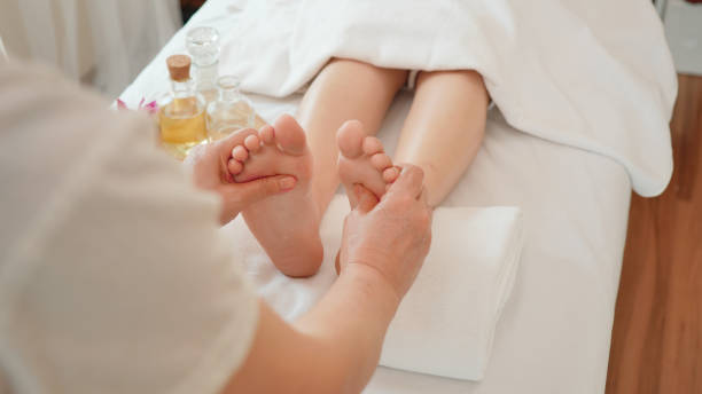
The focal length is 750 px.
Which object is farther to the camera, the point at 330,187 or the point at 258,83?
the point at 258,83

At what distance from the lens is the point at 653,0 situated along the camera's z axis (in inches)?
94.3

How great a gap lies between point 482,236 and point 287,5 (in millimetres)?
776

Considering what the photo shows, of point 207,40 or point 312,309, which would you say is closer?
point 312,309

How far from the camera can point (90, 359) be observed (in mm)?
436

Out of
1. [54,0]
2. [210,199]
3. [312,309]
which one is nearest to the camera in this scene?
[210,199]

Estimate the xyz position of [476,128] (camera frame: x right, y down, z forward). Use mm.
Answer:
(217, -118, 1300)

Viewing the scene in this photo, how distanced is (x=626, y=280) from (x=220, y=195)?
116 cm

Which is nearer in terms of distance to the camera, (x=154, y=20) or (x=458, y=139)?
(x=458, y=139)

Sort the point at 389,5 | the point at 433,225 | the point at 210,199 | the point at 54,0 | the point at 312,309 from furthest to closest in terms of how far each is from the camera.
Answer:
the point at 54,0
the point at 389,5
the point at 433,225
the point at 312,309
the point at 210,199

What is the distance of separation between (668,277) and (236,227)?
3.71 ft

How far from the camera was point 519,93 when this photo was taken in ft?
4.53

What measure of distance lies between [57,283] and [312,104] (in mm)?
918

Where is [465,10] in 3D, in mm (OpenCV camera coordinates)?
(210, -342, 1382)

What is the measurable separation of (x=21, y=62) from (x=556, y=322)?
0.84 m

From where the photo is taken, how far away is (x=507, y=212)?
1.14 meters

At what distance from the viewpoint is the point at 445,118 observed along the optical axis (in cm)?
127

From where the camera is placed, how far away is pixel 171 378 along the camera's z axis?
47 centimetres

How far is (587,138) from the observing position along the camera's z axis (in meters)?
1.35

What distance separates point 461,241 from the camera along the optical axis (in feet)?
3.66

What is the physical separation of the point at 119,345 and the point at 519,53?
114cm

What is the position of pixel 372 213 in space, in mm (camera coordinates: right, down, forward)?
(27, 21, 964)

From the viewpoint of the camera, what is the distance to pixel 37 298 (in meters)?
0.41
